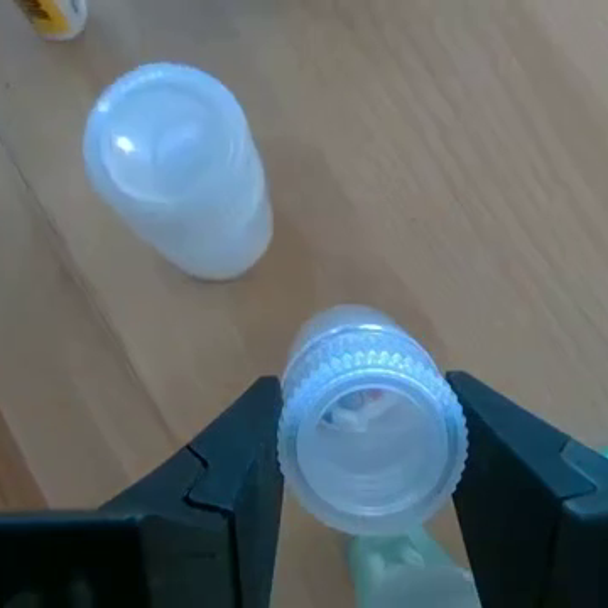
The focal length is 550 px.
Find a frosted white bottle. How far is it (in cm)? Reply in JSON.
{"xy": [184, 171], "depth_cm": 10.2}
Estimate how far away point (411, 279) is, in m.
0.160
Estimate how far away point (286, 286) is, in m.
0.159
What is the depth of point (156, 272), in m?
0.159
